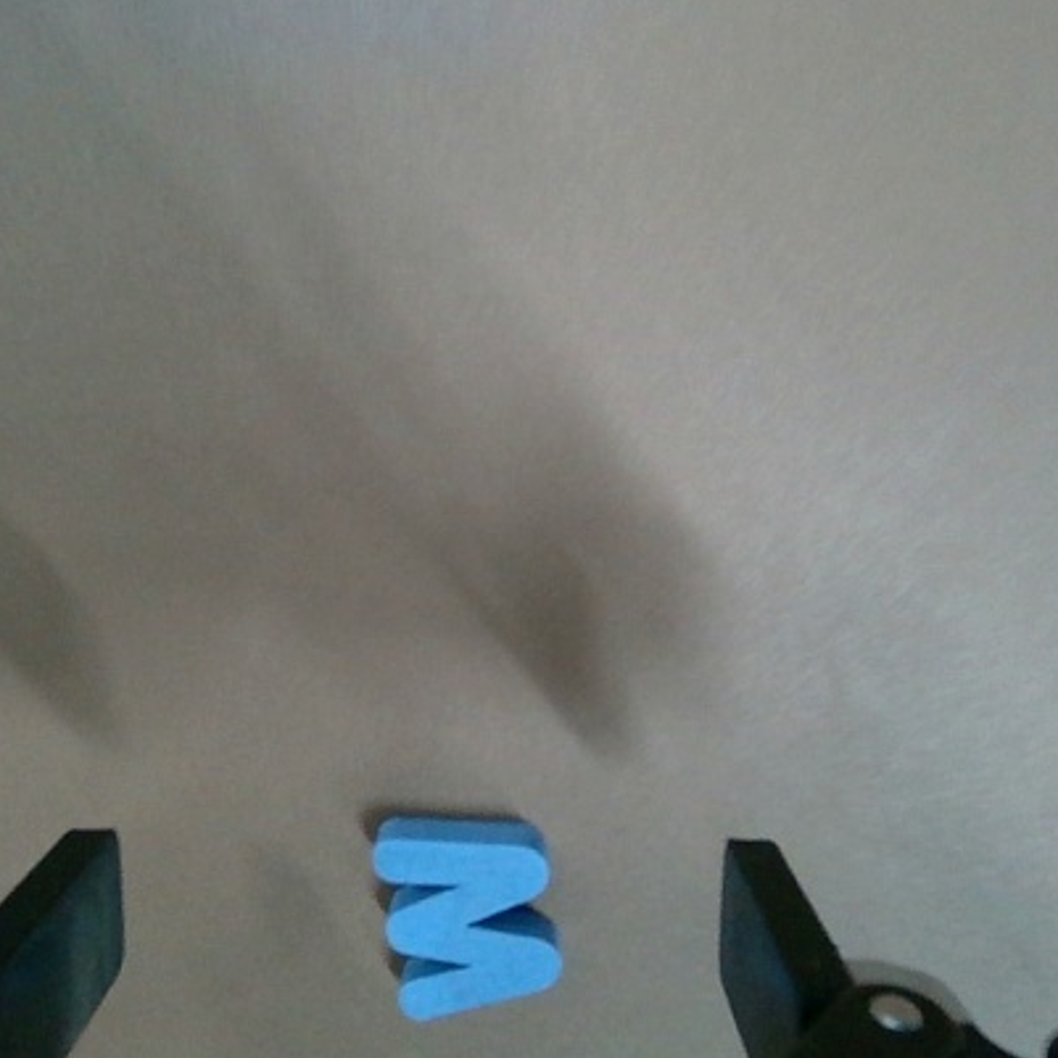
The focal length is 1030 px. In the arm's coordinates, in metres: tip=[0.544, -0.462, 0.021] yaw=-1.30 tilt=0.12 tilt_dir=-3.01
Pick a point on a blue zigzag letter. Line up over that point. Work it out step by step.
Blue zigzag letter: pixel (465, 932)
Where the gripper would land: (433, 822)
Error right in the image ≈ 0.005 m
Error up in the image ≈ -0.021 m
Image right, in the arm's axes = (cos(yaw), sin(yaw)) = (cos(-1.30), sin(-1.30)) = (0.267, -0.964)
Image up, in the arm's axes = (-sin(yaw), cos(yaw)) = (0.964, 0.267)
Move = error right * image right + error up * image up = 0.005 * (0.267, -0.964) + (-0.021) * (0.964, 0.267) = (-0.019, -0.010) m
New position = tip + move = (0.544, -0.462) + (-0.019, -0.010) = (0.525, -0.472) m
Distance to move = sqrt((-0.019)^2 + (-0.010)^2) = 0.021 m
Lined up to begin with (within 0.02 m)? 0.021 >= 0.02, so no
